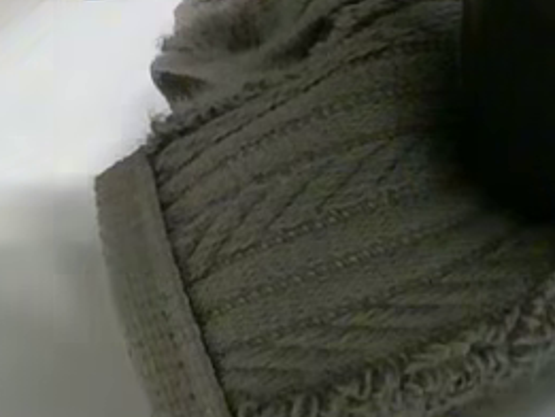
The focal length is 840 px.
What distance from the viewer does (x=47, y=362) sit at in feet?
0.858

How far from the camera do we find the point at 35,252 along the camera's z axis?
315 millimetres

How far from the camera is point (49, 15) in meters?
0.540

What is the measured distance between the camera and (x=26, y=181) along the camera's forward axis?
1.196 ft

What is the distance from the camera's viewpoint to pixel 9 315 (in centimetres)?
28.7

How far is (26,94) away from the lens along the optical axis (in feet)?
1.456

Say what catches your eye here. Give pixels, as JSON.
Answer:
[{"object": "towel", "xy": [341, 294]}]
